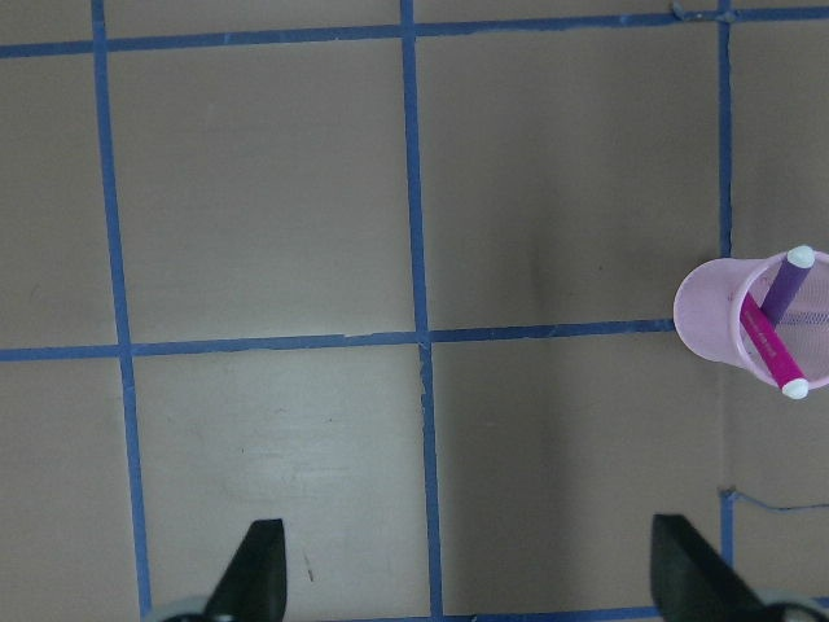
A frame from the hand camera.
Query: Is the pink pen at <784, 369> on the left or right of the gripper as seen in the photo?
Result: right
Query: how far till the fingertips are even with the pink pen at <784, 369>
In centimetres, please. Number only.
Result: 22.1
